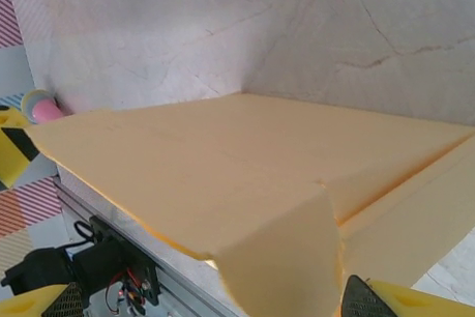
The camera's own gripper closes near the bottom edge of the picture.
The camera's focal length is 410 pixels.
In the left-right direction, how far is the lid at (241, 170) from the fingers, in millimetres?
10mm to the right

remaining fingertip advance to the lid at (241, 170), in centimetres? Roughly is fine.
Around 5cm

